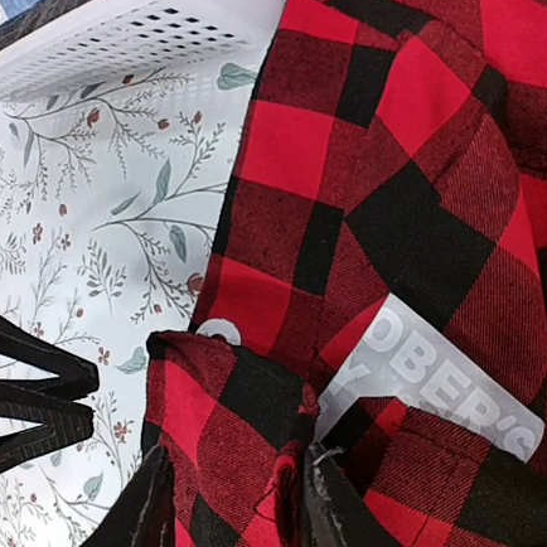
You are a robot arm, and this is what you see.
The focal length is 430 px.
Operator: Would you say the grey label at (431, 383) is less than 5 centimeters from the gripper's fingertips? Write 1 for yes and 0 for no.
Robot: 0
